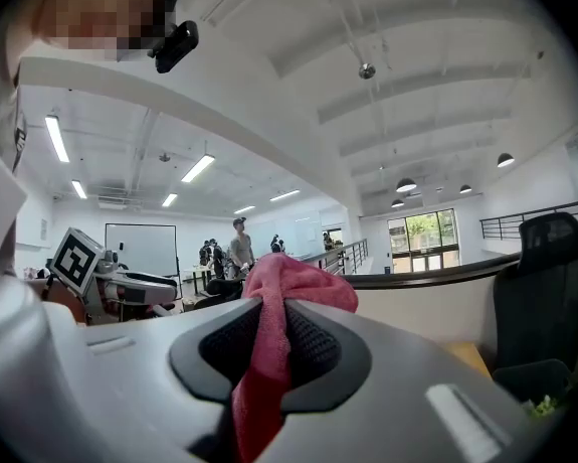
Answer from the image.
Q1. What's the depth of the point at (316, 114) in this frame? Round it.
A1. 2.7 metres.

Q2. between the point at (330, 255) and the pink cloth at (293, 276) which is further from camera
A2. The point at (330, 255).

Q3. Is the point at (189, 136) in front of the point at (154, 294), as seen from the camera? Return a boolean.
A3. False

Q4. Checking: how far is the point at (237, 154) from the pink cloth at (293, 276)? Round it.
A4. 4.2 metres.

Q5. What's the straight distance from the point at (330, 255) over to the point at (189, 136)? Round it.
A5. 3.7 metres.

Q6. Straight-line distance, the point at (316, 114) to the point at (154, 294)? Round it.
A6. 3.6 metres.

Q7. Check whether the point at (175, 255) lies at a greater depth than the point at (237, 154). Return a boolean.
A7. False

